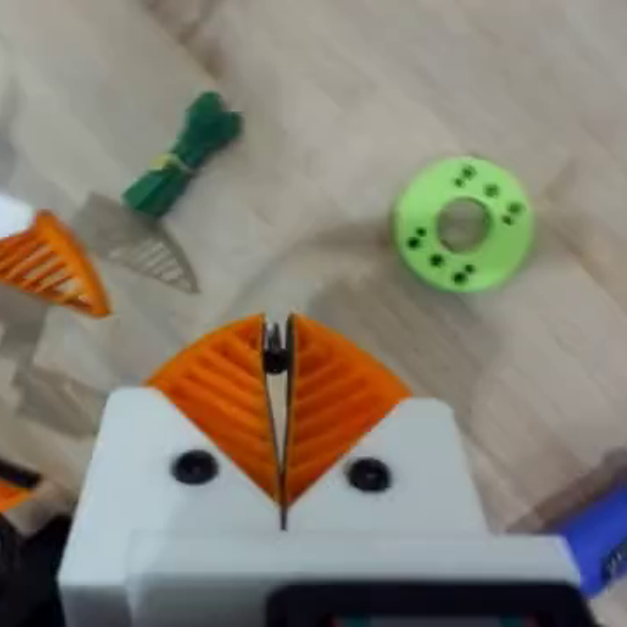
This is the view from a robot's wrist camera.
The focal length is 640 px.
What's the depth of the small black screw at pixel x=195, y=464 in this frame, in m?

0.138 m

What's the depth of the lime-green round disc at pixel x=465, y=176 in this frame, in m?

0.427 m

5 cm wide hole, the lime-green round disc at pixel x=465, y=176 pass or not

no

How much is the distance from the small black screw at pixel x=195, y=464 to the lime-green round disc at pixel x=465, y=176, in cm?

34.6 cm

